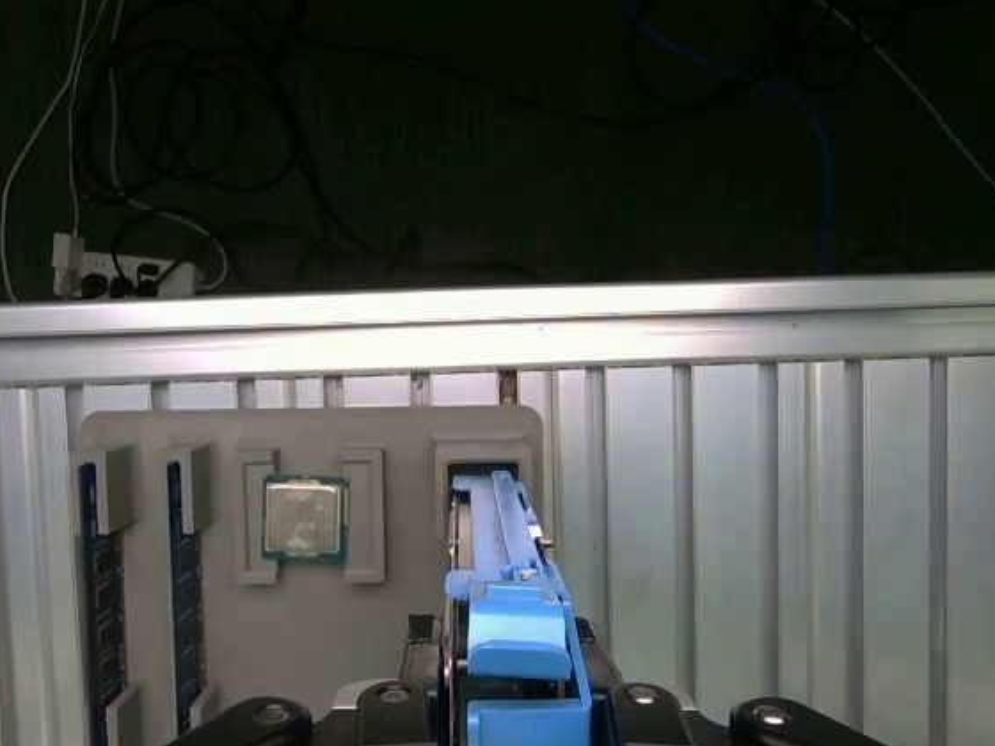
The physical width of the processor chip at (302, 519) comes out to 4 centimeters.
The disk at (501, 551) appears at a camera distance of 17 centimeters.
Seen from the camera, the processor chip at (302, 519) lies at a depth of 30 centimeters.
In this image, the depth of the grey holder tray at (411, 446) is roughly 32 centimeters.
